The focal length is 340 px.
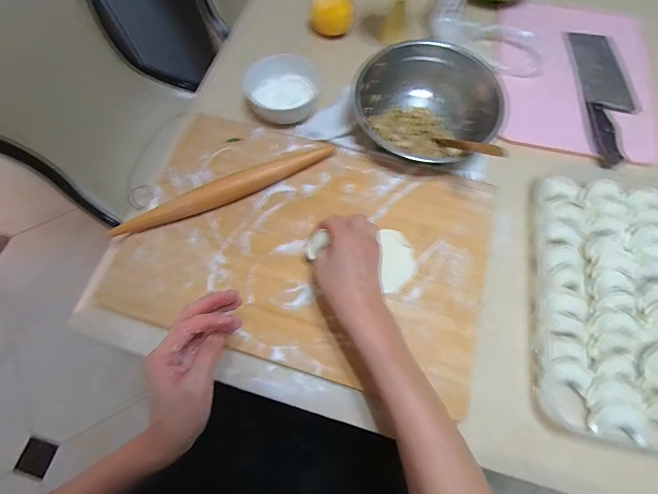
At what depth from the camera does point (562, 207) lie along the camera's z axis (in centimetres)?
46.4

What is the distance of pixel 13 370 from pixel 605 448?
1.68m

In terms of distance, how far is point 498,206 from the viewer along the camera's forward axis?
465 millimetres

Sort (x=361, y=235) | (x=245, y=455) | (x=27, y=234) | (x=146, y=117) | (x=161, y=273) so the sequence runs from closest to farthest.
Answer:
(x=361, y=235) → (x=161, y=273) → (x=245, y=455) → (x=146, y=117) → (x=27, y=234)

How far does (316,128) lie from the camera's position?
526 mm

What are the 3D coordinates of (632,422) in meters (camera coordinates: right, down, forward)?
(0.327, 0.189, 0.366)

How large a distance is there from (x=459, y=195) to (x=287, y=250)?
0.25 metres

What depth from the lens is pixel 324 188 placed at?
1.580ft

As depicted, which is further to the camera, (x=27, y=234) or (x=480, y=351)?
(x=27, y=234)

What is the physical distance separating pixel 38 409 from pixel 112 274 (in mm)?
1170

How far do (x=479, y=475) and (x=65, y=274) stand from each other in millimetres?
1555

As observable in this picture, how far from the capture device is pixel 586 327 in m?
0.41

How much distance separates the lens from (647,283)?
1.399 feet

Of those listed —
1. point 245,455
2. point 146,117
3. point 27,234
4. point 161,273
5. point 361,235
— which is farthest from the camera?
point 27,234

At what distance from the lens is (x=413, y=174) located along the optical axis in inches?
18.95

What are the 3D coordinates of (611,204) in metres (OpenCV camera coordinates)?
(0.390, -0.059, 0.469)

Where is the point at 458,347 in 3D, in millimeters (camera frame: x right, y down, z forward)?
(152, 118, 398)

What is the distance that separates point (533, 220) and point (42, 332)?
5.335ft

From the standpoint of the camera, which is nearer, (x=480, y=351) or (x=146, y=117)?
(x=480, y=351)

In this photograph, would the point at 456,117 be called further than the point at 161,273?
Yes

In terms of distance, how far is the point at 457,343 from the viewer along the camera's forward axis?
40.0cm

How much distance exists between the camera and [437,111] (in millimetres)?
541

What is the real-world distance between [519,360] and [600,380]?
0.09m
